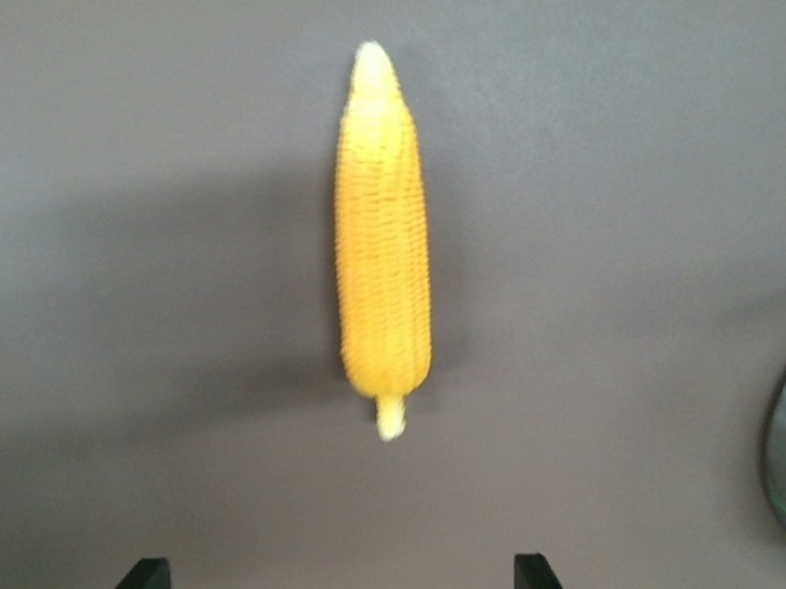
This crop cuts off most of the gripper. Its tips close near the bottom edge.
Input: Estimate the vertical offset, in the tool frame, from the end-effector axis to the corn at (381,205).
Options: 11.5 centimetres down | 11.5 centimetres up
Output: 11.5 centimetres up
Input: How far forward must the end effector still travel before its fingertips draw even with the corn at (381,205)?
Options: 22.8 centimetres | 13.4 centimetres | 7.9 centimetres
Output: 13.4 centimetres
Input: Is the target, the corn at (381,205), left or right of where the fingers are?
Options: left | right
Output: right
